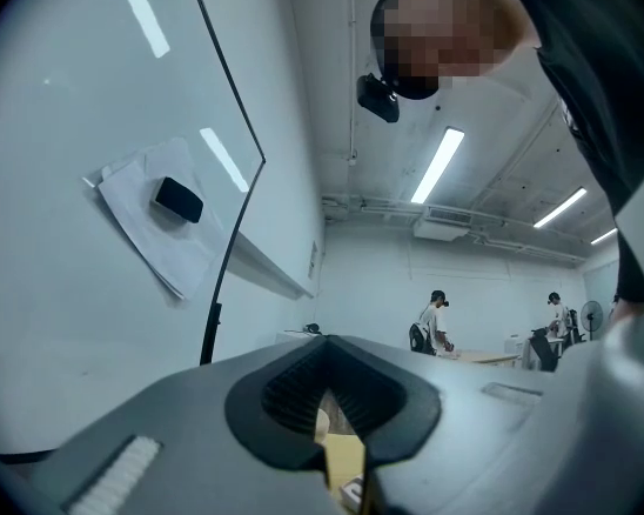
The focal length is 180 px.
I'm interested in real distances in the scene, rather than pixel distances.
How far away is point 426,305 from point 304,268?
2.394 m

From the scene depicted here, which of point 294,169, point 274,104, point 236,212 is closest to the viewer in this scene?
point 236,212

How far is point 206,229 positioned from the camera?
414 millimetres

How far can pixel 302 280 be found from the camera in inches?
86.69

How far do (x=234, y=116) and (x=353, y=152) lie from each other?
1.831 metres

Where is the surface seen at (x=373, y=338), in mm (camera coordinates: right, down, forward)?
(884, 1422, 2886)

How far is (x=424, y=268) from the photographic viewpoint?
318.1cm

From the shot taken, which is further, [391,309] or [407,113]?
[391,309]

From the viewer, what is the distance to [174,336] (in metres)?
0.329

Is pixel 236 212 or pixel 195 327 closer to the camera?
pixel 195 327

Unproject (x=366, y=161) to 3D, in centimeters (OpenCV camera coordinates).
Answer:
(64.6, -143.3, 239.3)

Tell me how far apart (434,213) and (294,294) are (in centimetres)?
267.4

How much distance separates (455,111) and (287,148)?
2.096 m

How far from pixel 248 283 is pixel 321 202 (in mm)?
2193

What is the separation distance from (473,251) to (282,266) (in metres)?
4.044

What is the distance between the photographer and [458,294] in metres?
2.937

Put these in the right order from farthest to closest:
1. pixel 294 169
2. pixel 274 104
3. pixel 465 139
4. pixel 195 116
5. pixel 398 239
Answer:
pixel 398 239, pixel 465 139, pixel 294 169, pixel 274 104, pixel 195 116

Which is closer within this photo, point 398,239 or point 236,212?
point 236,212

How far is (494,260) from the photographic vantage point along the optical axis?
3032mm

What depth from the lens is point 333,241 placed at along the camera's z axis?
3565mm

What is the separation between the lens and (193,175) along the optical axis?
0.344m

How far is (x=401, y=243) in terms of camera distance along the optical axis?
3.400 meters

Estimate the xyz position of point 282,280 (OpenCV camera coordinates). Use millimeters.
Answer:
(-434, 253, 1925)
